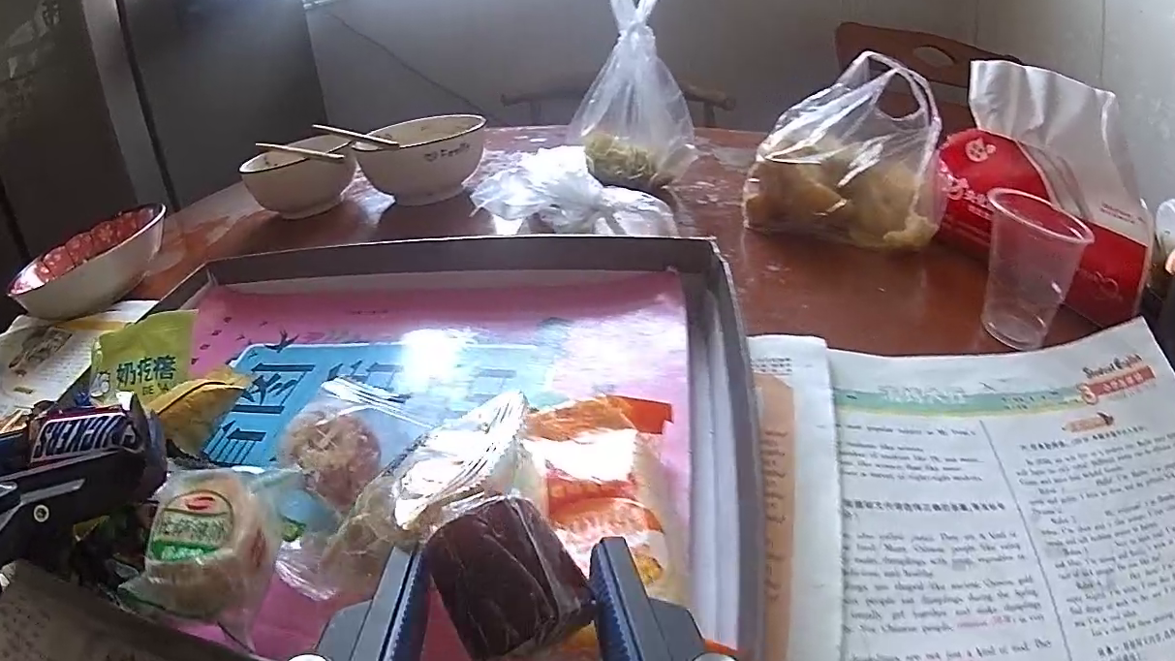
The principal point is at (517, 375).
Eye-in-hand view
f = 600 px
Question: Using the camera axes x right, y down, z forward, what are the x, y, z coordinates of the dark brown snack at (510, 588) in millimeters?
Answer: [0, 33, 103]

